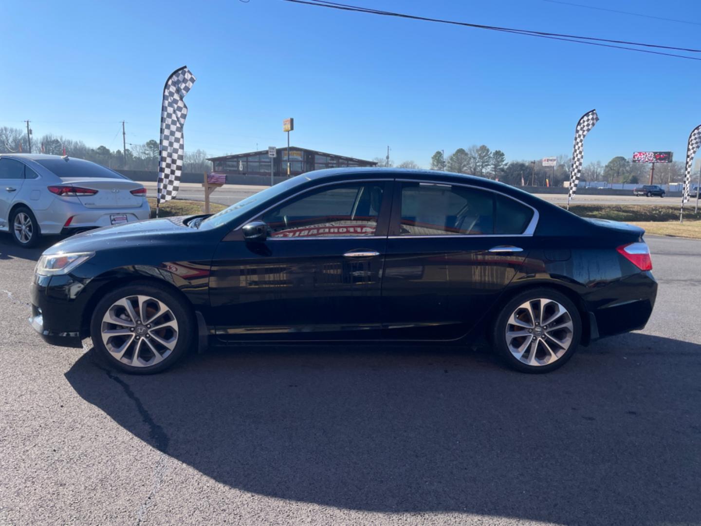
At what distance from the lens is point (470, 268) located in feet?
12.9

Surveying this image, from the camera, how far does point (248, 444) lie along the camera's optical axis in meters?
2.93

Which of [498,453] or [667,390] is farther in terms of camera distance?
[667,390]

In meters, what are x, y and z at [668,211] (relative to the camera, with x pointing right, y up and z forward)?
(16.53, 2.69, 26.31)

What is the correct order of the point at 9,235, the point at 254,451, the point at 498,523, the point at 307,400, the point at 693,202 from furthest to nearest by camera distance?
the point at 693,202 → the point at 9,235 → the point at 307,400 → the point at 254,451 → the point at 498,523

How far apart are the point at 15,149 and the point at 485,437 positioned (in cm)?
5818

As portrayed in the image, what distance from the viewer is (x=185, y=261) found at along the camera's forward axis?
12.2 feet

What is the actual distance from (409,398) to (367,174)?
1.76 m

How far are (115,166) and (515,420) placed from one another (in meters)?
63.7

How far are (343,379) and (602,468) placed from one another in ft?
5.92

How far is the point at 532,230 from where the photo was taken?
4078mm

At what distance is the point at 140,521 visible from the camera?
2.27 meters

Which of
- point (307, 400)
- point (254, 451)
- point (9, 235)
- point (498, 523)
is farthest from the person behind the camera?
point (9, 235)

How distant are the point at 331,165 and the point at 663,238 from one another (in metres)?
34.5

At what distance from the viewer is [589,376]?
409 cm

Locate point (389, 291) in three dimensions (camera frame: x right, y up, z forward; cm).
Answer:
(30, -21, 387)

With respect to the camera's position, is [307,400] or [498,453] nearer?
[498,453]

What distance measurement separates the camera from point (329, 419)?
325 cm

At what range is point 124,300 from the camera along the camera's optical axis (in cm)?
371

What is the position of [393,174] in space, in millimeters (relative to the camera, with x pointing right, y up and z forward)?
(343, 712, 4078)

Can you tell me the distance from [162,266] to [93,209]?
4.96 m

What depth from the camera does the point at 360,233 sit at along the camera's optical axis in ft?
12.9

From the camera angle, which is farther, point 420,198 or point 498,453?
point 420,198
